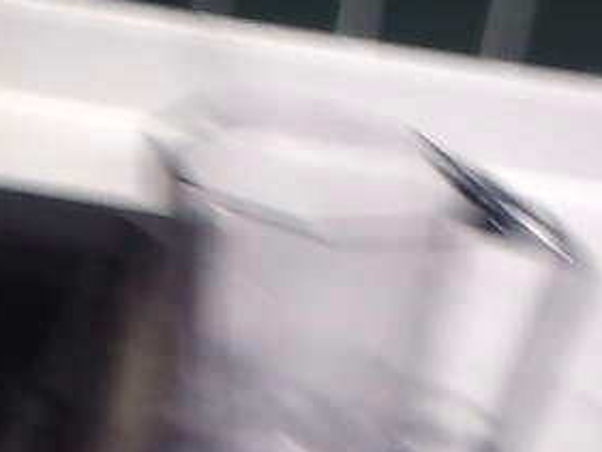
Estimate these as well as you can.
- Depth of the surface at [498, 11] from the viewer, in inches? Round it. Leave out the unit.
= 20
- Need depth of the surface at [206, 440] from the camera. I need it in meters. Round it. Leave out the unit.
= 0.26
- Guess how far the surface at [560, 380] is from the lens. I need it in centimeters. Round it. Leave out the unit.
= 36
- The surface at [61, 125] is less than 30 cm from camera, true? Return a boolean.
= false
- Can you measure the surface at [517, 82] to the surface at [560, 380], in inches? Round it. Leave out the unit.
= 8
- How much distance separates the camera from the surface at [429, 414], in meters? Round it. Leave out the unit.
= 0.33
